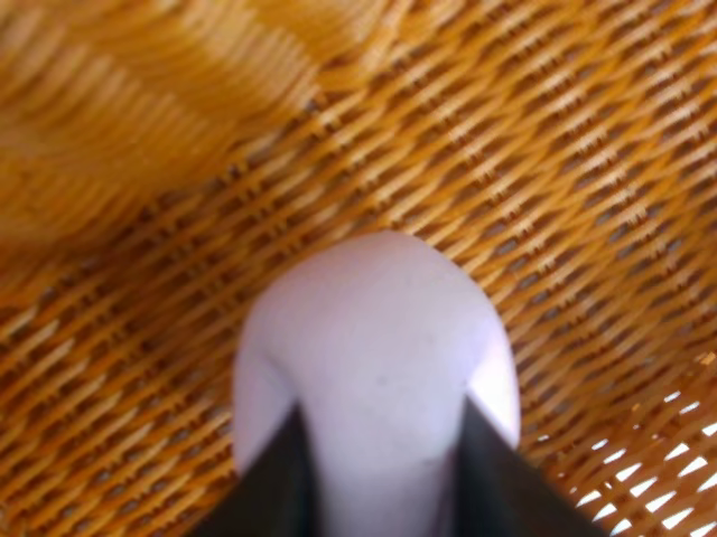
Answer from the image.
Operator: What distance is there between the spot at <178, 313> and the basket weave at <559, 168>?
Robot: 95 millimetres.
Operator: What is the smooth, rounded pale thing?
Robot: It's a blurry whitish object with a domed end, but exactly what it is isn't clear.
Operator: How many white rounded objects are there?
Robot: Just one
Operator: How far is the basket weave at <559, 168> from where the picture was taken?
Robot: 161 millimetres.
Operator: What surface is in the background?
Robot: Woven brown wicker
